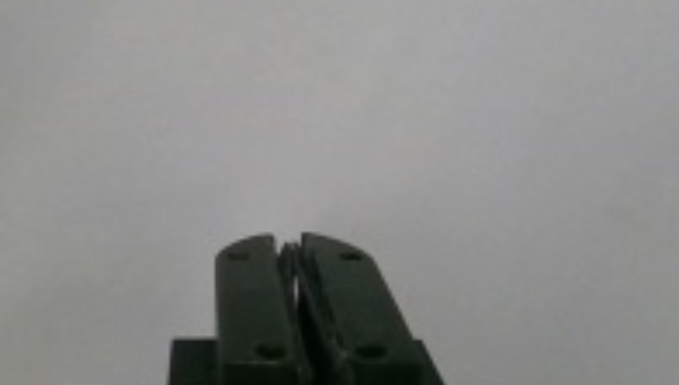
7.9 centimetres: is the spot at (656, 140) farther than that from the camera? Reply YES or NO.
YES.
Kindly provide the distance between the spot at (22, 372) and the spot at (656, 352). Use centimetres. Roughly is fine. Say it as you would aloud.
Eleven centimetres.
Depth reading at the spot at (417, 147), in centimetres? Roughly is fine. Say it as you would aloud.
Fourteen centimetres.
